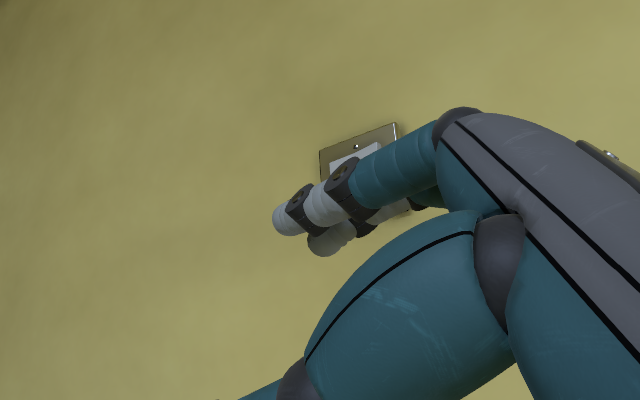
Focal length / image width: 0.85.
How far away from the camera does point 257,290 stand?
1.772ft

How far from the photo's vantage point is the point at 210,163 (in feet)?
2.099

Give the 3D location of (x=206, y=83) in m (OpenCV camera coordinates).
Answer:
(-0.143, -0.147, 0.691)

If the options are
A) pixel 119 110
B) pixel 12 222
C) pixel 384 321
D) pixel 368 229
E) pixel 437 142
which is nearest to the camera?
pixel 384 321

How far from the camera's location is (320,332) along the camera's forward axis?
88 mm

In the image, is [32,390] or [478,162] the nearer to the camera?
[478,162]

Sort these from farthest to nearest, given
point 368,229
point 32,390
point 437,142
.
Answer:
point 32,390 → point 368,229 → point 437,142

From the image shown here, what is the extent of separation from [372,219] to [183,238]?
486mm

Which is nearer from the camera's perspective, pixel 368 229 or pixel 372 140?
pixel 368 229

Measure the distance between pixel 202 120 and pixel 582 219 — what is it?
0.637m

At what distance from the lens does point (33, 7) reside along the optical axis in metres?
1.108

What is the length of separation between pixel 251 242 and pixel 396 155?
1.463 ft

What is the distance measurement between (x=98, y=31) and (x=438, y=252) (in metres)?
0.959

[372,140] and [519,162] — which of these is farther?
[372,140]

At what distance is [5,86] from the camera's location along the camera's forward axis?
1.070 meters

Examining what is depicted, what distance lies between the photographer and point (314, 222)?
0.529 feet

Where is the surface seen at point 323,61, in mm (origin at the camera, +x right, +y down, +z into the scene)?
(4, -147, 581)

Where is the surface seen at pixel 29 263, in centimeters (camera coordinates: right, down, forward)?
(-43.2, 9.5, 81.4)

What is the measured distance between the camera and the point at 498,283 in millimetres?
75

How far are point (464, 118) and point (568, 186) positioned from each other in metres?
0.039

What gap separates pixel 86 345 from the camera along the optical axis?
2.212 feet

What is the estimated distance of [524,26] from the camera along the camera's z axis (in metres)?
0.456

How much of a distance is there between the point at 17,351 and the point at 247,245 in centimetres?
43.0
